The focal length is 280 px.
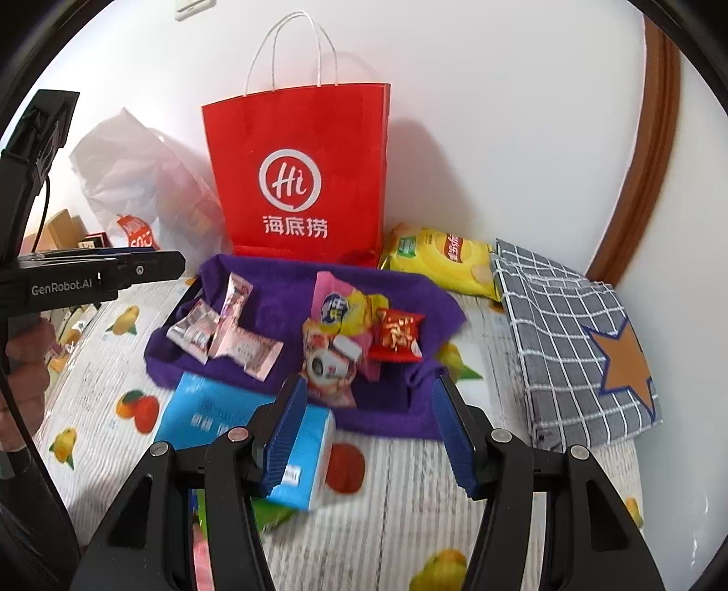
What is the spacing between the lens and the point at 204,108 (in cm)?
22.9

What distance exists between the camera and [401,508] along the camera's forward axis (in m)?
0.203

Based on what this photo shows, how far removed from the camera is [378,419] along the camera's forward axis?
233 millimetres

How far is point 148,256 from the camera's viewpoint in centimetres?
12.5

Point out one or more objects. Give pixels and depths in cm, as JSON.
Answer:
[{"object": "red paper bag", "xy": [295, 173], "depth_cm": 29.4}]

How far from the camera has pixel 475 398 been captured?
27.9 cm

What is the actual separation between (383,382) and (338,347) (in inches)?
2.95

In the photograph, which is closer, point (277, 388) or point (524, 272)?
point (277, 388)

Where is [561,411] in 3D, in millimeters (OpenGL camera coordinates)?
(209, -111, -238)

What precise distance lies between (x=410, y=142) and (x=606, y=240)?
0.424 m

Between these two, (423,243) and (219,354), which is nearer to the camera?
(219,354)

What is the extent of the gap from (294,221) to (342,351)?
0.196 meters

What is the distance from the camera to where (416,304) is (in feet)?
1.145

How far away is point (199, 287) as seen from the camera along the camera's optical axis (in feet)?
1.160

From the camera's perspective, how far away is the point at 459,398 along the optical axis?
0.094 metres

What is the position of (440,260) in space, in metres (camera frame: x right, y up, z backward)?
(0.102, 0.070, -0.388)

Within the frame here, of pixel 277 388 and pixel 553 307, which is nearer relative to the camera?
pixel 277 388

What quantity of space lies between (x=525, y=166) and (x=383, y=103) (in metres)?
0.273
